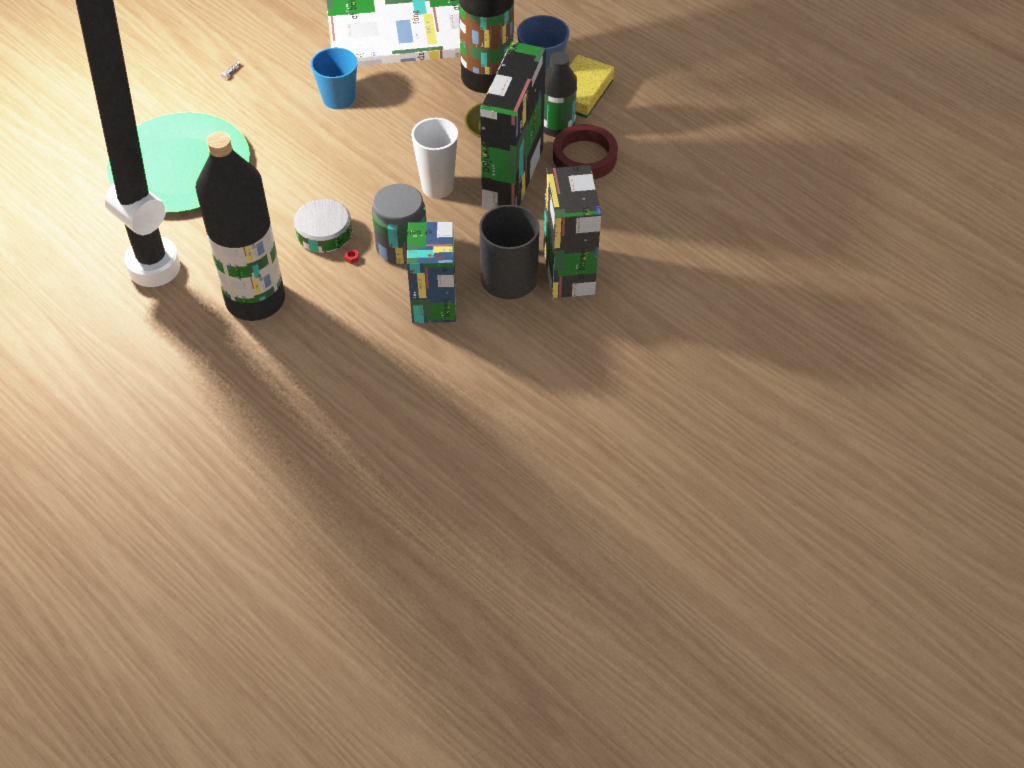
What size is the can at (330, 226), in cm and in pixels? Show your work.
True size ≈ 8.3 cm
Opposite edges: (295, 226), (351, 226)
Size in pixels = 351 − 295 = 56 px
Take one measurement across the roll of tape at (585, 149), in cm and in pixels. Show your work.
True size ≈ 10.3 cm
Opposite edges: (555, 140), (616, 159)
Size in pixels = √((616 − 555)² + (159 − 140)²) = 64 px
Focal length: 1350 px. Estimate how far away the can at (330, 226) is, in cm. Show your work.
Distance = focal length × true size / size in pixels = 1350 × 8.3 / 56 = 200.1 cm
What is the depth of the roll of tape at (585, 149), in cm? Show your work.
Distance = focal length × true size / size in pixels = 1350 × 10.3 / 64 = 217.3 cm
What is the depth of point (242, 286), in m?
1.882
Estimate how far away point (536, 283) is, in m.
1.984
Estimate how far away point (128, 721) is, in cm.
158.1
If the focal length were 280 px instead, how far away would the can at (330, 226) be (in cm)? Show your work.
Distance = focal length × true size / size in pixels = 280 × 8.3 / 56 = 41.5 cm
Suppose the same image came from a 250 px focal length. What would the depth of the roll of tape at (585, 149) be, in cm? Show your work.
Distance = focal length × true size / size in pixels = 250 × 10.3 / 64 = 40.2 cm
